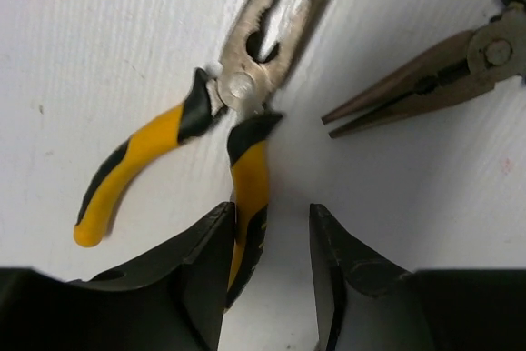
| gripper tip distance to the pliers at column 463, row 67 | 8.9 cm |
